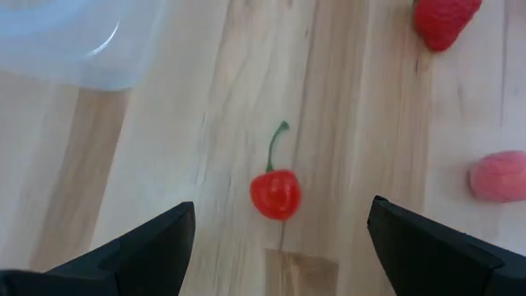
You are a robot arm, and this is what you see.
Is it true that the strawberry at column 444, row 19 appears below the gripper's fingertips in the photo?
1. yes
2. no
2

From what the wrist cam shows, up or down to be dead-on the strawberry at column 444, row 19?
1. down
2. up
2

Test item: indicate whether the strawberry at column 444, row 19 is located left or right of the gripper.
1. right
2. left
1

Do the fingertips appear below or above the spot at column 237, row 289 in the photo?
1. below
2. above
2

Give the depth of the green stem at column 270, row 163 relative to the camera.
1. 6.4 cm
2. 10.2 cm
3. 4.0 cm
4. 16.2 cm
4

